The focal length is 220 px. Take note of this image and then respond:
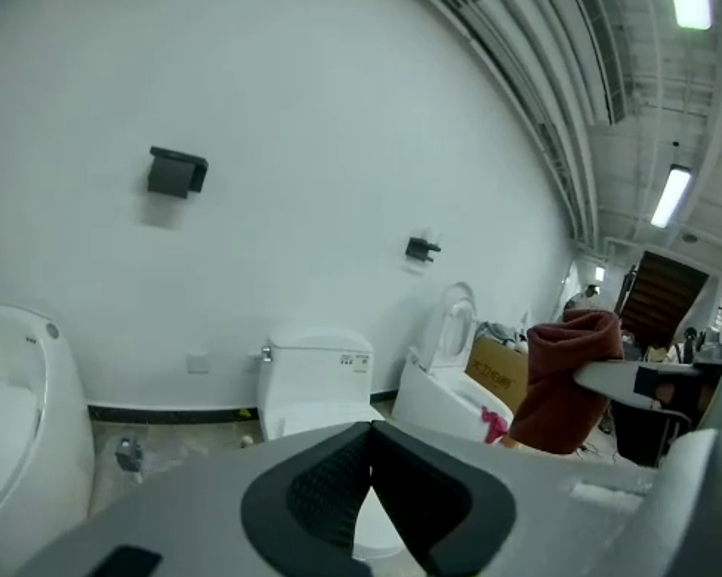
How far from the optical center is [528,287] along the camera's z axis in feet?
7.731

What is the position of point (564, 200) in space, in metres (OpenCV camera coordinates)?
(2.592, -1.201, 2.185)

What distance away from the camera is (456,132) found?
3.749 ft

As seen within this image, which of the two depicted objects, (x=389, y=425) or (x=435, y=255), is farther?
(x=435, y=255)

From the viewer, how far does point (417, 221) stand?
3.887 ft

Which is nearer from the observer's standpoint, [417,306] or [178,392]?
[178,392]

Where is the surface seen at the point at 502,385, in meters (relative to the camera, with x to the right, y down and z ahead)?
(1.020, 0.688, 1.348)

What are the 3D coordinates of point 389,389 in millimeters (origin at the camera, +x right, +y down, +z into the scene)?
(202, 717, 1471)

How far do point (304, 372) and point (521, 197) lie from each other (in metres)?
2.255

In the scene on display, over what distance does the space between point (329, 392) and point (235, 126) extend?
3.317 ft

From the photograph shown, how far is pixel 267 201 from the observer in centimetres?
79.5

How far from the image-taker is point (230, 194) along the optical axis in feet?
2.363

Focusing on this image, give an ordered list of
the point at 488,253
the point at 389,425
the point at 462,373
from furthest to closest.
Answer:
the point at 488,253 → the point at 462,373 → the point at 389,425

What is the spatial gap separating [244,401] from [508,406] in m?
1.673

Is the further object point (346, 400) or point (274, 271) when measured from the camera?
point (274, 271)

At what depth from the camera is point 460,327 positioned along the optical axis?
1324 mm

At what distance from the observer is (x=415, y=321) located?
1.398 metres

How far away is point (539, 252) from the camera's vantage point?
2.277 m

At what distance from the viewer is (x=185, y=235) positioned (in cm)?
67.5

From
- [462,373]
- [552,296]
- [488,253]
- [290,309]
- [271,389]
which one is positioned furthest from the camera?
[552,296]

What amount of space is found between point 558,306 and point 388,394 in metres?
4.350

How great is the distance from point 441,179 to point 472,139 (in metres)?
0.429

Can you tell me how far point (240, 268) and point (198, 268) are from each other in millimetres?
154
